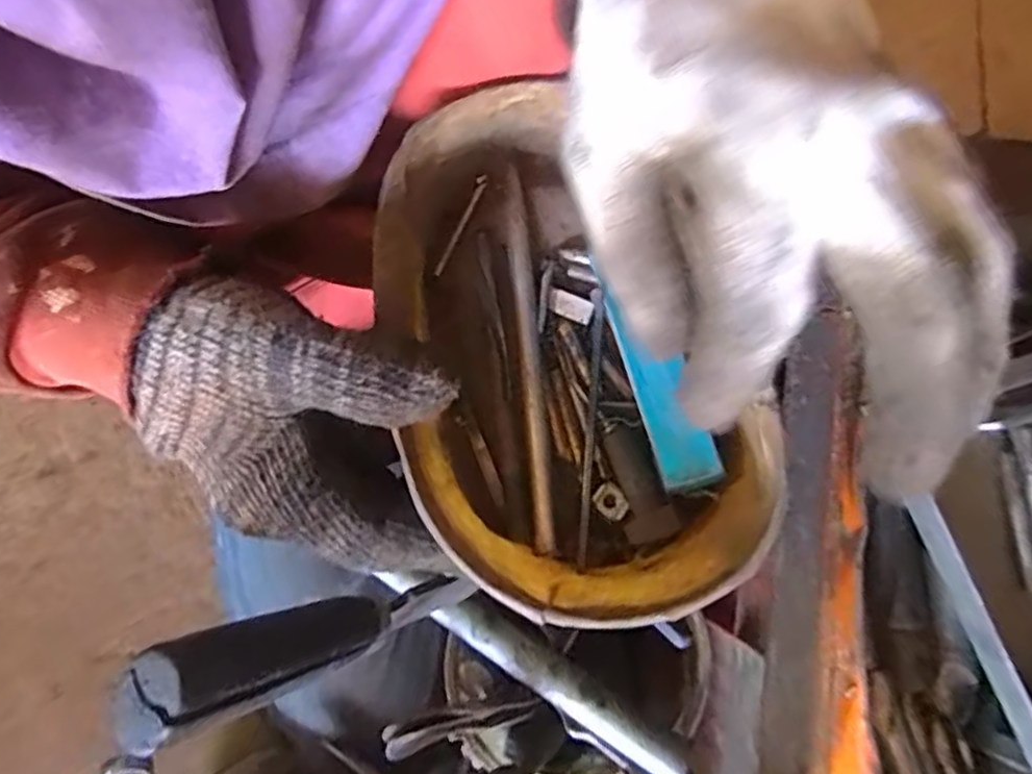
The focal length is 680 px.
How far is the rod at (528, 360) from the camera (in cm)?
28.7
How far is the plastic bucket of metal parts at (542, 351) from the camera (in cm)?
26.7
